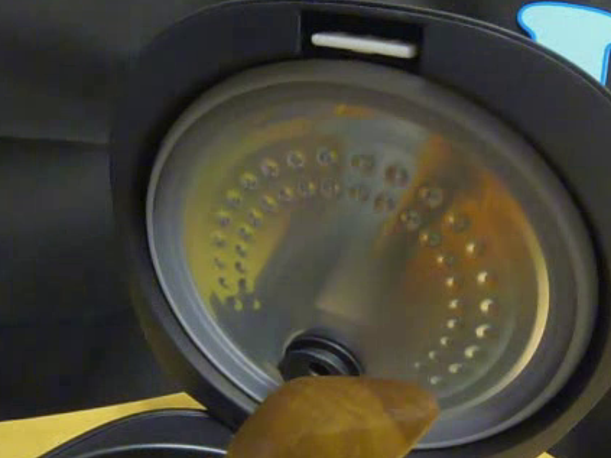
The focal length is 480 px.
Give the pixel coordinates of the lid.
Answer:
(376, 217)

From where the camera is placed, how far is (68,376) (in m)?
0.88

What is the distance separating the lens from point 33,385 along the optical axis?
0.83 metres

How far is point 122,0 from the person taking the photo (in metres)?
0.68

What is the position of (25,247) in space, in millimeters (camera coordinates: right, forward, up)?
(-508, 735, -33)

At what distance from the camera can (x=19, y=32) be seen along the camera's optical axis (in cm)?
58.4

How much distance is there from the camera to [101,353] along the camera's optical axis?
36.19 inches

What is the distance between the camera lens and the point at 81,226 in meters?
0.80

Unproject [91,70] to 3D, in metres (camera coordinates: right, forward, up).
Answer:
(-0.360, 0.702, 0.322)

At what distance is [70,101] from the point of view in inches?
27.53

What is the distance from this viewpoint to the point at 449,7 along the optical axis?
1.879 ft
